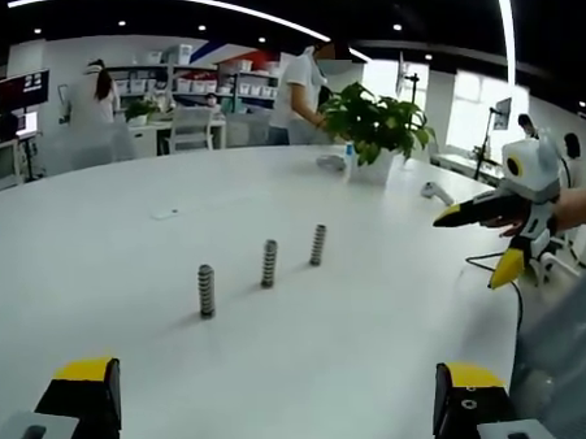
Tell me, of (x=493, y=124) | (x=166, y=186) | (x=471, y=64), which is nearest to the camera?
(x=166, y=186)

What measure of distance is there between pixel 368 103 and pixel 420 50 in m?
5.29

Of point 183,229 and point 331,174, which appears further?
point 331,174

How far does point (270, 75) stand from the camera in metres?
5.62

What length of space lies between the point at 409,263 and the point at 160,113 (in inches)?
143.13

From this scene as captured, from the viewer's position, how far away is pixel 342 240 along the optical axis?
0.46m

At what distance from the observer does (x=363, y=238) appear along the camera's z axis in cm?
47.8

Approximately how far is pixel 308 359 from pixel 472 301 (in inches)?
10.52

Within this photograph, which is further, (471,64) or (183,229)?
(471,64)

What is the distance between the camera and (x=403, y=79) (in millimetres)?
1976

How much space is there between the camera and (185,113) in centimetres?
270.3

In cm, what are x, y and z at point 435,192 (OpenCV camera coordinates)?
(47.4, -9.4, 82.2)

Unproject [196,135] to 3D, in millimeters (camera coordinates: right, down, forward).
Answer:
(-1090, -975, 2913)

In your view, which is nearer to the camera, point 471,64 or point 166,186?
point 166,186

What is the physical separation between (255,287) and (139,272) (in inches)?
5.99

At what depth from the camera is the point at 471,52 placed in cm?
345.6

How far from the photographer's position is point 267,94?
18.653ft

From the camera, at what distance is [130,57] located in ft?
13.25

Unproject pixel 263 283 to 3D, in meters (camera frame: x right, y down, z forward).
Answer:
(-0.035, 0.076, 0.318)

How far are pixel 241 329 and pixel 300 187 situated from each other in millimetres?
525

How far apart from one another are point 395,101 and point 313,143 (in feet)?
2.97

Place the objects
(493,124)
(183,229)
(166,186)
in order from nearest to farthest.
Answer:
1. (183,229)
2. (166,186)
3. (493,124)

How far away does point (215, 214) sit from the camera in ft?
1.65
